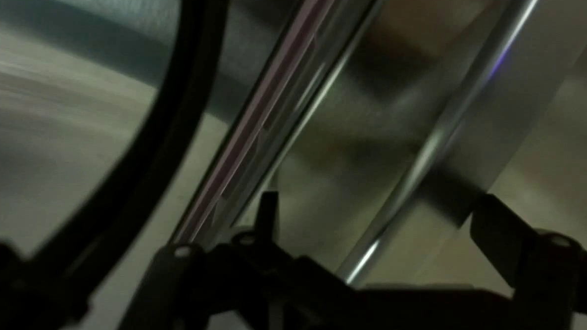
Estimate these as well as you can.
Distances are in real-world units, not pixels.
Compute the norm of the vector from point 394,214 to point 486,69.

Roughly 6.3 cm

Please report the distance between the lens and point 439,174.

Roughly 13.9 cm

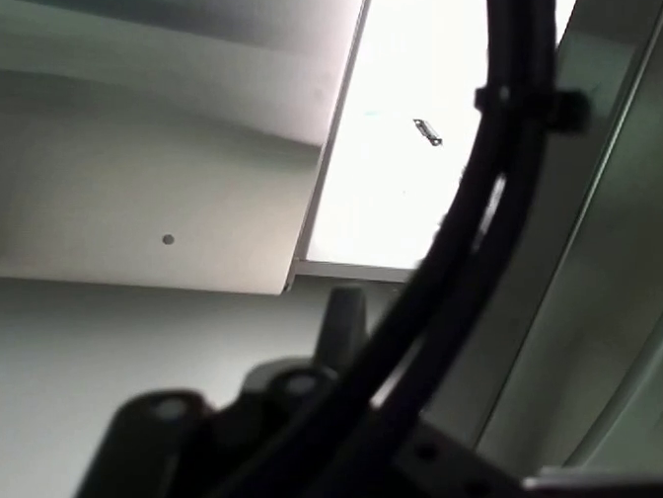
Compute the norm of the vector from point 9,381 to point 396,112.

Roughly 54.3 cm

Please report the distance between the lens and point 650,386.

Roughly 37.6 cm

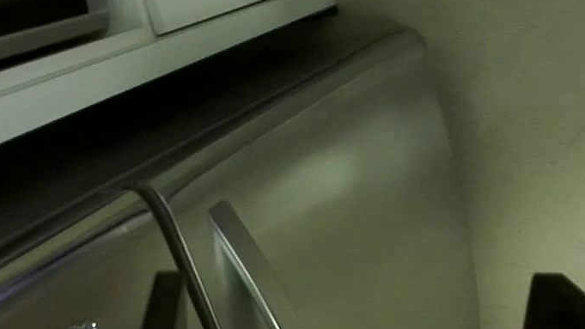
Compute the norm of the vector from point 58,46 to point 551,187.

Roughly 72.5 cm

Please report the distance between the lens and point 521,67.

Roughly 94.5 cm

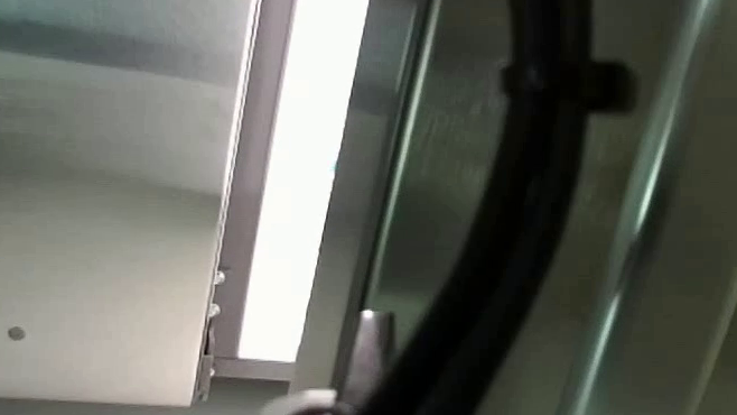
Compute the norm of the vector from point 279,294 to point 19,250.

Roughly 22.2 cm

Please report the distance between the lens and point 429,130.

Roughly 20.4 cm

